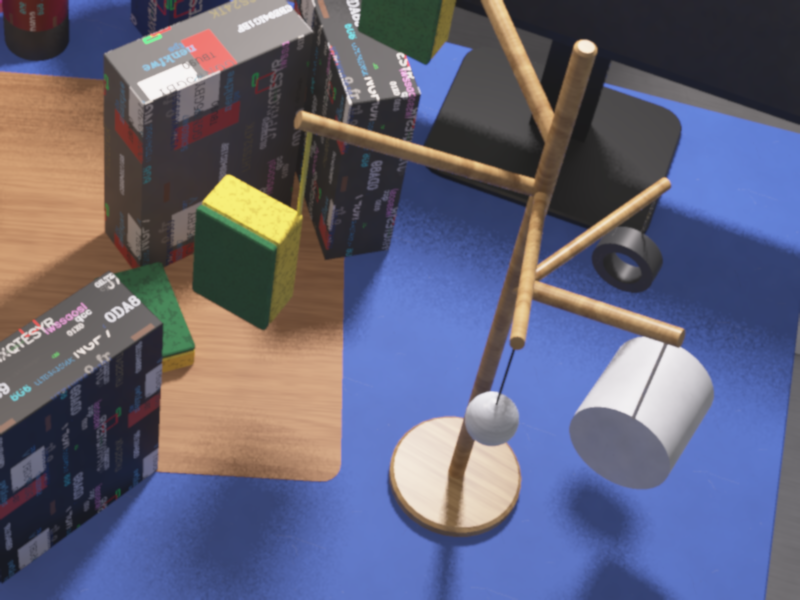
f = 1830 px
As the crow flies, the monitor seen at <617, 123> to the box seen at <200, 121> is 0.46 m.
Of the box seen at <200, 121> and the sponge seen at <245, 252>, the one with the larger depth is the box.
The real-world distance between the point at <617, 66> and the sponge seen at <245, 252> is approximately 1.98 m.
